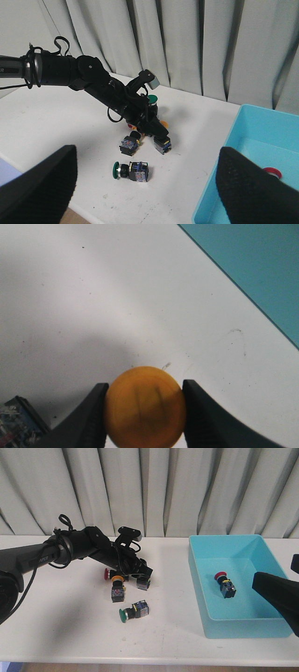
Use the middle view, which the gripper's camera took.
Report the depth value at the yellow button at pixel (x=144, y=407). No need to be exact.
Roughly 9cm from the viewpoint.
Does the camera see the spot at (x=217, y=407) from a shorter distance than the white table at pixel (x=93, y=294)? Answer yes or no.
Yes
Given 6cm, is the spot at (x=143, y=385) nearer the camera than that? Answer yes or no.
No
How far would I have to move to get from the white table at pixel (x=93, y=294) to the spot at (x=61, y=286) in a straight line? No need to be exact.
About 3cm.
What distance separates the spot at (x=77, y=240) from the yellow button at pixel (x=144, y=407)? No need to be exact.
My estimate is 17cm.
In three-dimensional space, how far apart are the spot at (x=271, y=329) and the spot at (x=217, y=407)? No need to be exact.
About 18cm, straight-line.
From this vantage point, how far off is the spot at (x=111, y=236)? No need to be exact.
Estimated at 22cm.
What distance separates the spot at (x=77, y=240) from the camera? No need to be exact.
Maybe 21cm.
